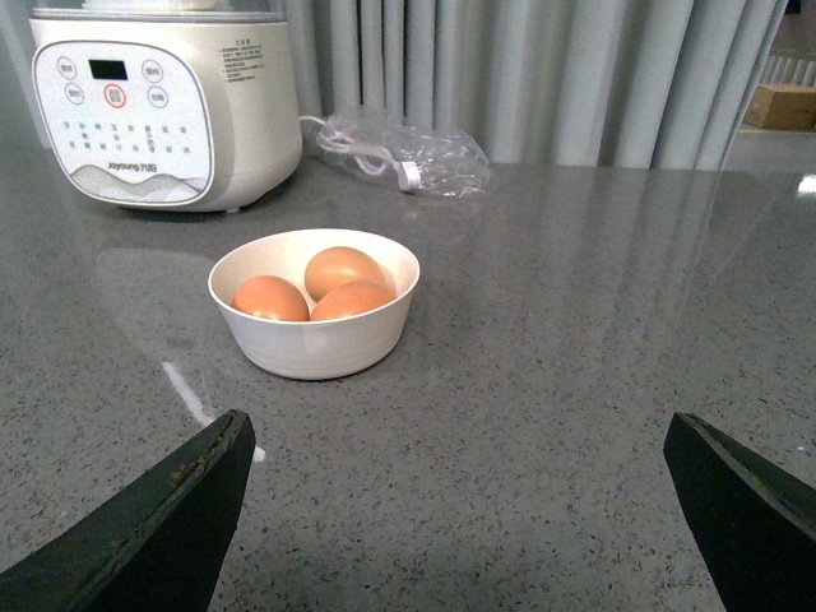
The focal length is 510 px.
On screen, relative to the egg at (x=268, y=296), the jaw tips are lower.
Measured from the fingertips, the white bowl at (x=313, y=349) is 16.6 centimeters away.
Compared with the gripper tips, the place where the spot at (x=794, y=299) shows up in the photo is higher.
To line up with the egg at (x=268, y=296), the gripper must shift left.
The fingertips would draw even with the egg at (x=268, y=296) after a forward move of 16.8 centimeters.
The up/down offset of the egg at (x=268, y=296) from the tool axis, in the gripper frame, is 6.1 centimeters down.
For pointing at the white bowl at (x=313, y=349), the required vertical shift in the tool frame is down.
